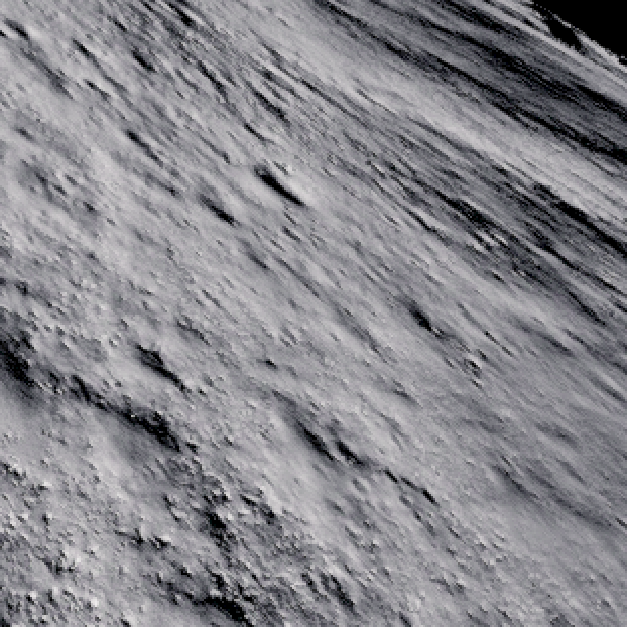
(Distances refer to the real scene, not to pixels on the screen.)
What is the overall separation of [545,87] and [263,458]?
54656 millimetres

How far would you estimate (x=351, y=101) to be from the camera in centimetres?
2696

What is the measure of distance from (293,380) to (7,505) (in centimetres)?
489

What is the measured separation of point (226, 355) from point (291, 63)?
813 inches

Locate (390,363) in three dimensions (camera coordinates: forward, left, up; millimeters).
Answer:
(11930, -1336, -920)

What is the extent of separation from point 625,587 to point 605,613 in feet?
3.23

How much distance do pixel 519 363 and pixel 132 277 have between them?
9.31 m

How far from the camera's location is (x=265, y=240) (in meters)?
12.9

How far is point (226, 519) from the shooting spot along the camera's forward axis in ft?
23.3

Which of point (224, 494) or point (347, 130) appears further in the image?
point (347, 130)

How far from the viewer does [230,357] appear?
9.36 m

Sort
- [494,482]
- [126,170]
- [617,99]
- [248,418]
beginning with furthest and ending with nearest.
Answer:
1. [617,99]
2. [126,170]
3. [494,482]
4. [248,418]

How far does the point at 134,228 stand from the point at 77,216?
1011 mm

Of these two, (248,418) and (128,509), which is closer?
(128,509)

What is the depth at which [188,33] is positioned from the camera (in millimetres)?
21844

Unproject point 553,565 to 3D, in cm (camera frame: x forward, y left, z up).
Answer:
(992, -350, -374)

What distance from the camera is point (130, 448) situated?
23.1 ft

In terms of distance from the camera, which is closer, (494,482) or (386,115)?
(494,482)

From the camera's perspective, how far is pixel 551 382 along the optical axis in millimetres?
15141

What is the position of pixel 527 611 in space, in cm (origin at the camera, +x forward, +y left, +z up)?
(882, -278, -396)

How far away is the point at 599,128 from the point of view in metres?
51.1

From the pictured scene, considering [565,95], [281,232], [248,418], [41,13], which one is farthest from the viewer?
[565,95]

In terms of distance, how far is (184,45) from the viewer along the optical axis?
67.0 ft
